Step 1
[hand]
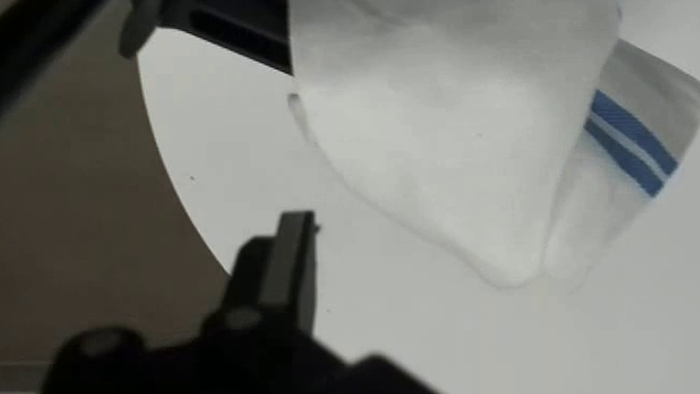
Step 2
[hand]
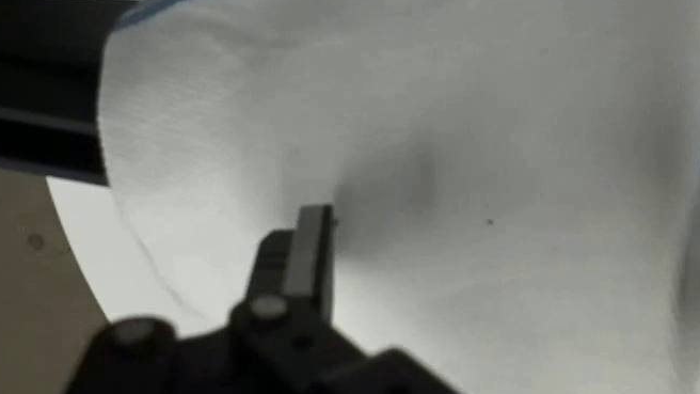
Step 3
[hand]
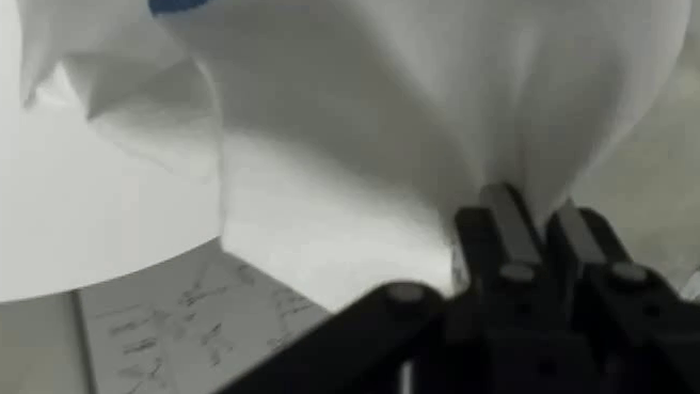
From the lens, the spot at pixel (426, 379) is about 12 centimeters away.
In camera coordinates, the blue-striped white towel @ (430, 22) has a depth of 17 centimeters.
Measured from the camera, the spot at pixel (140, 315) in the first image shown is 217 centimeters away.
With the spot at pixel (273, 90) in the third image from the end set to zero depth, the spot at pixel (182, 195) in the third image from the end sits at 11 centimeters.
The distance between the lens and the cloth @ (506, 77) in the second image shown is 16 centimeters.
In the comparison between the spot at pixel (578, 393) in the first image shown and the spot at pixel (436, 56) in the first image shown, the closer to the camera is the spot at pixel (436, 56) in the first image shown.
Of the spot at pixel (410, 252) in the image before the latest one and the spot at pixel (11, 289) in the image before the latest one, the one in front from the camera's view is the spot at pixel (410, 252) in the image before the latest one.
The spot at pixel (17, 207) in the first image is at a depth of 199 centimeters.
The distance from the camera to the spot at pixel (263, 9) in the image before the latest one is 17 centimeters.
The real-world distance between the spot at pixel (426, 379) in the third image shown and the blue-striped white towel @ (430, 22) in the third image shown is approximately 8 centimeters.
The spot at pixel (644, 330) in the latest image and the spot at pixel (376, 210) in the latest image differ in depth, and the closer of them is the spot at pixel (644, 330) in the latest image.
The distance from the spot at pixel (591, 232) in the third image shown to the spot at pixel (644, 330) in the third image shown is 4 centimeters.
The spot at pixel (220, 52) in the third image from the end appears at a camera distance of 65 centimeters.
